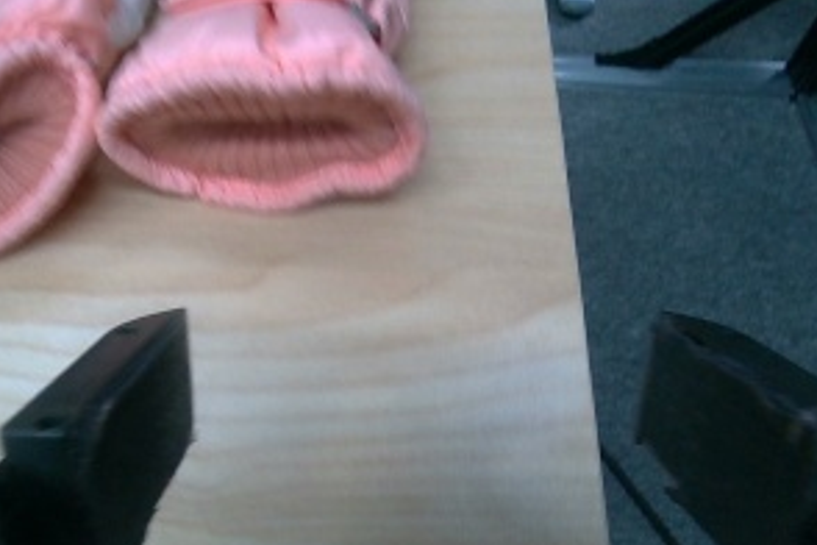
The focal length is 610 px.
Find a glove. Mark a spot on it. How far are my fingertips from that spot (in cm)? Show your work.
Where the fingertips would meet: at (402, 354), depth ≈ 11.2 cm
Glove: at (259, 118), depth ≈ 17.6 cm
Forward = object depth - fingertip depth = 17.6 - 11.2 = 6.4 cm
Right of the fingertips ≈ -3.7 cm
Down from the fingertips ≈ -6.5 cm
Total distance = √(forward² + right² + down²) = √(6.4² + (-3.7)² + (-6.5)²) = 9.8 cm
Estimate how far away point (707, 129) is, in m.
0.997
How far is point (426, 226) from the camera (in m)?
0.194
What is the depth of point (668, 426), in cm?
8.8
